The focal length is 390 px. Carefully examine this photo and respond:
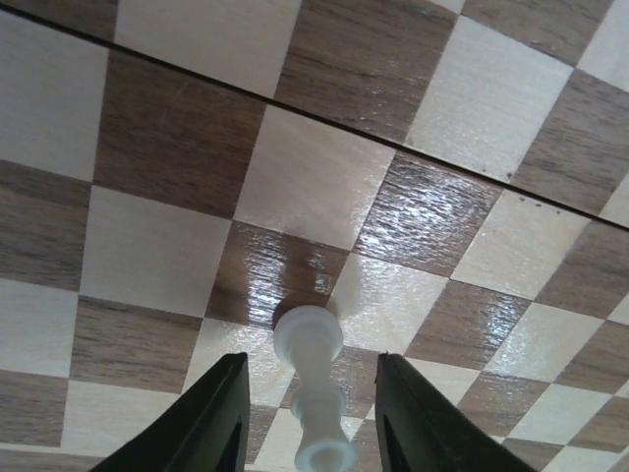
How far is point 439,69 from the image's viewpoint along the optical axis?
0.265ft

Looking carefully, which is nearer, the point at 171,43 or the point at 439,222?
the point at 171,43

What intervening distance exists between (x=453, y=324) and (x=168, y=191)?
88 mm

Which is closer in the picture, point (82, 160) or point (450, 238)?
point (82, 160)

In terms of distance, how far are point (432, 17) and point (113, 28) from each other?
61mm

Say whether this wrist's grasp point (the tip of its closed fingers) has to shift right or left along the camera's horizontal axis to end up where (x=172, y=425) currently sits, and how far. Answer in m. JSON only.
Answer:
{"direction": "left", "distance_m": 0.022}

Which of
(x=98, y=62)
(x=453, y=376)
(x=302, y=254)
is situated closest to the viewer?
(x=98, y=62)

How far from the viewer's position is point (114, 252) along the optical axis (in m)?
0.090

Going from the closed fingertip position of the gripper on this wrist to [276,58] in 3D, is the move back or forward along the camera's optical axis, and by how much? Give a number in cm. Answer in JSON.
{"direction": "back", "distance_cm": 2.0}

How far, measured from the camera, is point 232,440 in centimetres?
8.1

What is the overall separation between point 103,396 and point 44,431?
0.023 meters

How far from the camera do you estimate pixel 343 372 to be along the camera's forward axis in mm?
119

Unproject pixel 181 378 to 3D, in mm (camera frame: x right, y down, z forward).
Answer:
(-38, 41, 111)

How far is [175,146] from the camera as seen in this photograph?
8.0 centimetres

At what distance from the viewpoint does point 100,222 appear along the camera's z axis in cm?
8.6

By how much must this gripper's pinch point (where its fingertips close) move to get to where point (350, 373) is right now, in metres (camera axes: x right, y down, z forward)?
(0.012, 0.008, 0.024)

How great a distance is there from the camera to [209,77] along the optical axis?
75 mm

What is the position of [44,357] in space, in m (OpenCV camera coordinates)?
(-0.071, 0.032, 0.101)

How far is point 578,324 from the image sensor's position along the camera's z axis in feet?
0.403

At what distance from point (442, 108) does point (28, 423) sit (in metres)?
0.141

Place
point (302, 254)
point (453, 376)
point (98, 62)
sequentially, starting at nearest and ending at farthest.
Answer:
point (98, 62), point (302, 254), point (453, 376)

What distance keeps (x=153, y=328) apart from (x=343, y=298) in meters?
0.051

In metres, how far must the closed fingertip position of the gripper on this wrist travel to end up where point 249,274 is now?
0.030

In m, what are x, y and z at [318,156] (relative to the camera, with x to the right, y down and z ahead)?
(0.002, -0.018, 0.086)

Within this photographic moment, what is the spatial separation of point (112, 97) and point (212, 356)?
7.1 cm

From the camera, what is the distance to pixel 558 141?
92 millimetres

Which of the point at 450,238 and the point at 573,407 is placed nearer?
the point at 450,238
